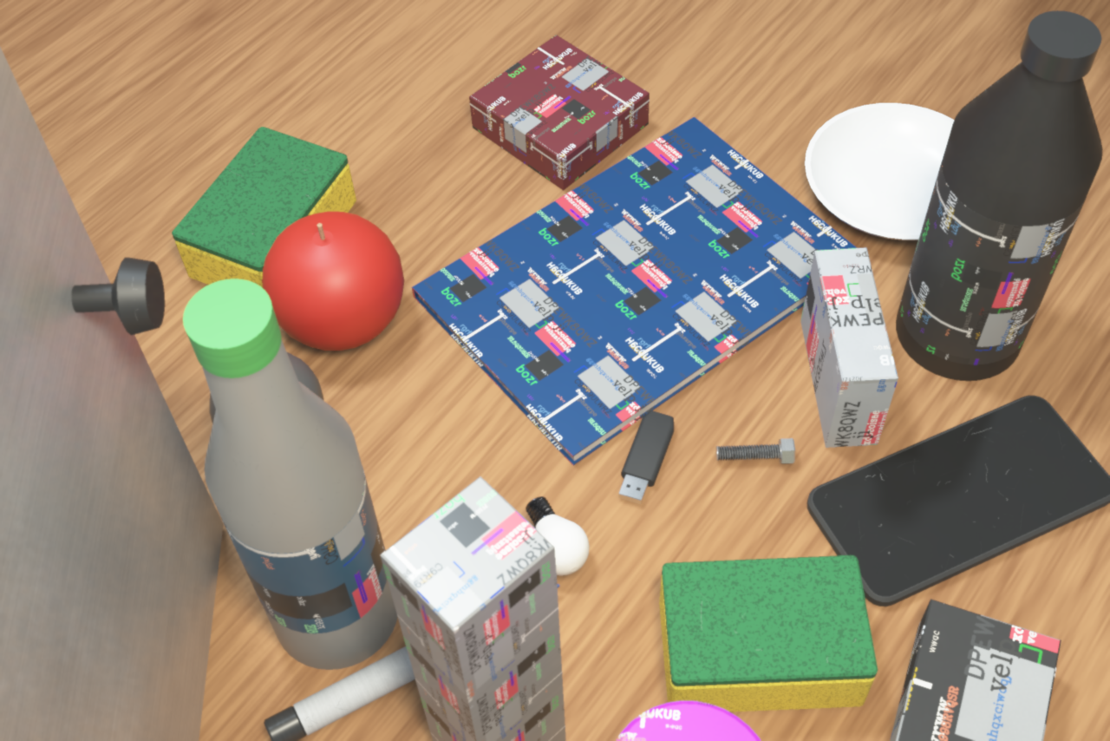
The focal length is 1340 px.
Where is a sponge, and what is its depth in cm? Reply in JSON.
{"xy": [260, 205], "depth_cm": 74.5}
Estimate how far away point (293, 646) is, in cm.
61.3
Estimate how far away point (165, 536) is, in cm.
56.9
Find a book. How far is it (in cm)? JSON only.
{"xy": [630, 285], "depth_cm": 74.2}
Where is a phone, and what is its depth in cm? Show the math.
Position in the image: (959, 498)
Endpoints: (932, 436), (989, 559)
Size in the image = √((989 - 932)² + (559 - 436)²) = 136 px
Real size ≈ 7.0 cm
Distance from the camera = focal length × real size / size in the image = 1340 × 7.0 / 136 = 69.0 cm
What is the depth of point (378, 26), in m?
0.89
